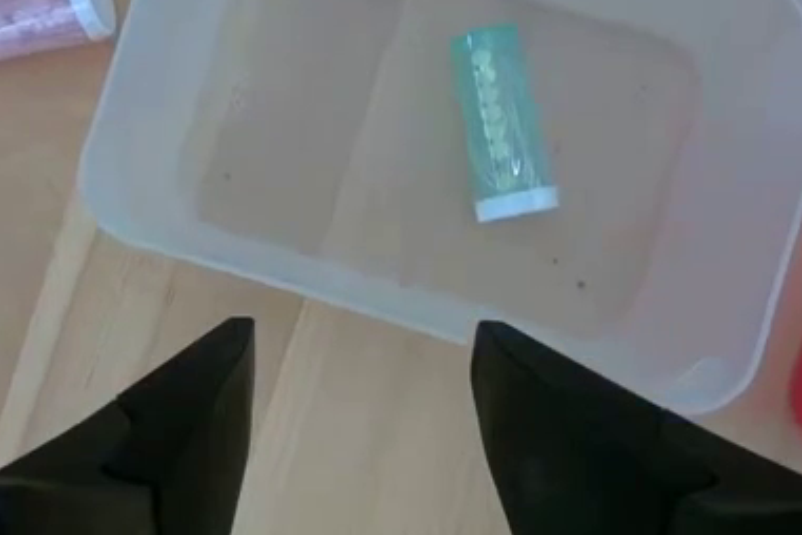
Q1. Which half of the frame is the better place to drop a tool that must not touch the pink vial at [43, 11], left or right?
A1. right

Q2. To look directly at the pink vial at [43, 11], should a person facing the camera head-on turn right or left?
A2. right

